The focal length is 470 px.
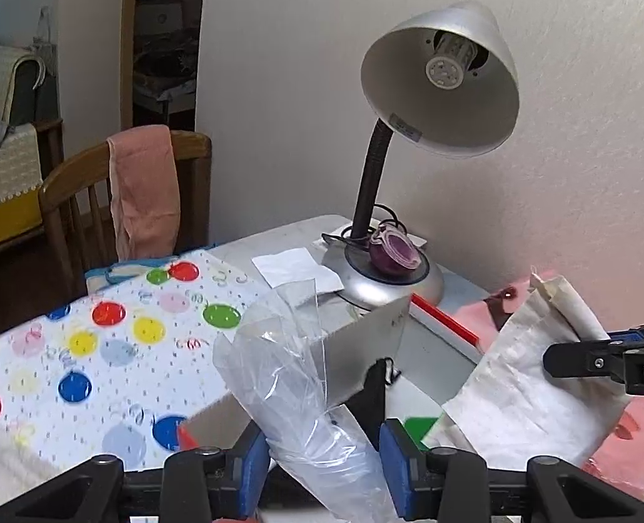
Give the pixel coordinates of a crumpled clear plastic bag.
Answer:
(292, 388)

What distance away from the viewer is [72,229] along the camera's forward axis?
38.38 inches

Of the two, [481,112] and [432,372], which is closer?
[481,112]

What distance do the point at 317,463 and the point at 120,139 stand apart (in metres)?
0.949

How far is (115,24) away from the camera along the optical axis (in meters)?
1.602

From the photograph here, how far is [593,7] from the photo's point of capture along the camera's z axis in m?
0.463

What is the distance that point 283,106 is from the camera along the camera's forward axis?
0.877m

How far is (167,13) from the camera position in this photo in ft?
11.794

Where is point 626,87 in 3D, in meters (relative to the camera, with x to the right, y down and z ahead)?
(0.385, -0.235, 0.478)

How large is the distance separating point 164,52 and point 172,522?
347.0cm

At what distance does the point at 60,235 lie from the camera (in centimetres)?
83.3

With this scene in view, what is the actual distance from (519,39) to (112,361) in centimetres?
65.1

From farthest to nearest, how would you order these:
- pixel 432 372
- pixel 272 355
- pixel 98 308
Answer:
1. pixel 98 308
2. pixel 432 372
3. pixel 272 355

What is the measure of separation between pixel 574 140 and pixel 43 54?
1849 millimetres

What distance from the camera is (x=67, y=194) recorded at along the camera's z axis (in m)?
0.825

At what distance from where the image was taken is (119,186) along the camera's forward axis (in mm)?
938

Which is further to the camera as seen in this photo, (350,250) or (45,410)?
(350,250)

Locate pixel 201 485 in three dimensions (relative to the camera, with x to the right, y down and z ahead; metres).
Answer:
(-0.023, 0.041, 0.078)
